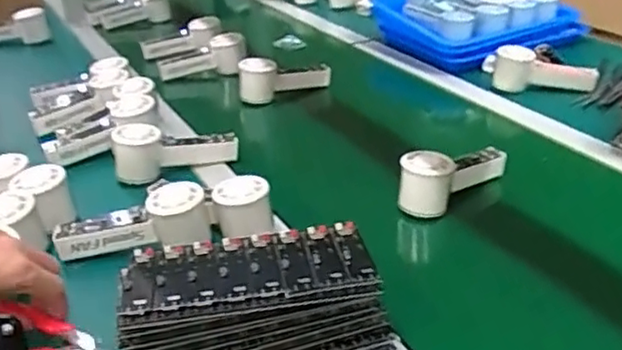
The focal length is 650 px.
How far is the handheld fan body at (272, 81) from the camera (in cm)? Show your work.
Opposite edges: (239, 81), (330, 81)
Actual span ≈ 14.3 cm
Span in the image = 330 - 239 = 91 px
Distance = focal length · actual span / span in the image = 650 · 14.3 / 91 = 102.1 cm
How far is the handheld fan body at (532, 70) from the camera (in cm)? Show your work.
Opposite edges: (492, 71), (598, 71)
Actual span ≈ 16.7 cm
Span in the image = 598 - 492 = 106 px
Distance = focal length · actual span / span in the image = 650 · 16.7 / 106 = 102.4 cm
